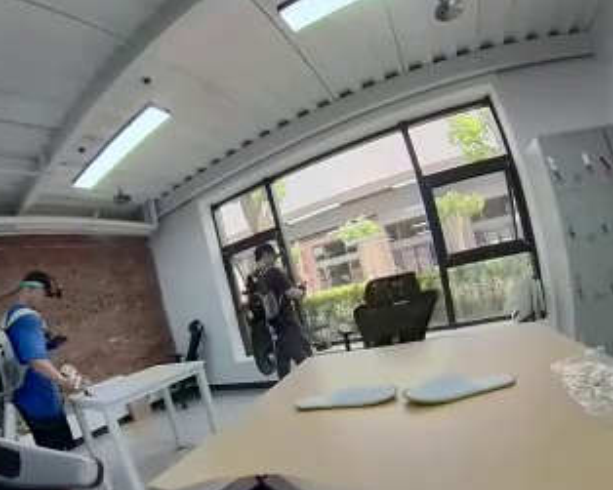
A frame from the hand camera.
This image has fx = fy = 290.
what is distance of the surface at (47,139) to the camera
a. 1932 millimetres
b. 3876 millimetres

a

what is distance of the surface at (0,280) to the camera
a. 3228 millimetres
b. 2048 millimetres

b

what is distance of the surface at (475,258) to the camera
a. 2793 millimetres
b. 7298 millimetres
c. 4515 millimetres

a

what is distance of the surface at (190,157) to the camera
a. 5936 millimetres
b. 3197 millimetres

b

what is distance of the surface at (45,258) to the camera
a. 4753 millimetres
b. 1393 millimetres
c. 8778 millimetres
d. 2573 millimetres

d

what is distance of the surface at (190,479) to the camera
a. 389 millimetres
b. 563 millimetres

a

